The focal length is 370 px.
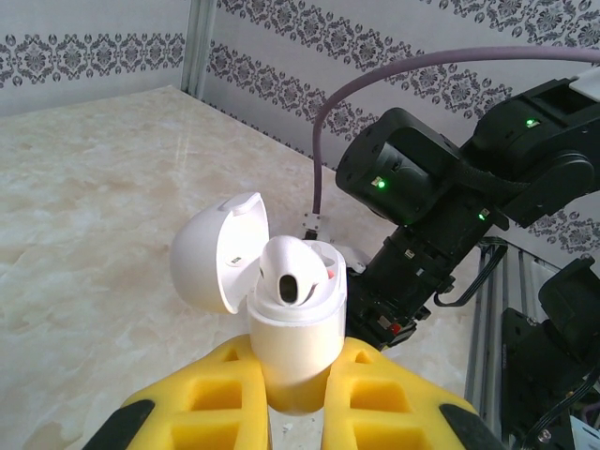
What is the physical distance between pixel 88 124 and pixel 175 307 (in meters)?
0.385

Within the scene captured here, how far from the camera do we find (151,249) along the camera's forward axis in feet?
1.360

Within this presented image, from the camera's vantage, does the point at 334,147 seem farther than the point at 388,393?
Yes

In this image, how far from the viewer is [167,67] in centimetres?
77.6

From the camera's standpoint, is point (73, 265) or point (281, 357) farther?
point (73, 265)

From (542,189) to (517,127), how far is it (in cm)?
4.7

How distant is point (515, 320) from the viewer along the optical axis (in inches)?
19.56

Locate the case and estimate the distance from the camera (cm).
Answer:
(292, 328), 7.0 cm

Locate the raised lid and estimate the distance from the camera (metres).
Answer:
(217, 253), 0.071 metres

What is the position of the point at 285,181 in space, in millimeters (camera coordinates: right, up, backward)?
(-14, 79, -624)

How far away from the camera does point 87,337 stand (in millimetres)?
314

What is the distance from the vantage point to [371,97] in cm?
69.2

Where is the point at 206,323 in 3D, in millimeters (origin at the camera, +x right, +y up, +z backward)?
(-85, -94, -362)

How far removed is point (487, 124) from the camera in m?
0.272

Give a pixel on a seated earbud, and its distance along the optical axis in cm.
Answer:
(286, 272), 7.1 cm

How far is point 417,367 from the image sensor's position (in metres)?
0.396

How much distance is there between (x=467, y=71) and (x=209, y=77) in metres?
0.537

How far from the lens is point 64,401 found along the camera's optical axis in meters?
0.271

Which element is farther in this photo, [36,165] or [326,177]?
[326,177]

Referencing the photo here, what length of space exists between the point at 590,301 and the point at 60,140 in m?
0.672
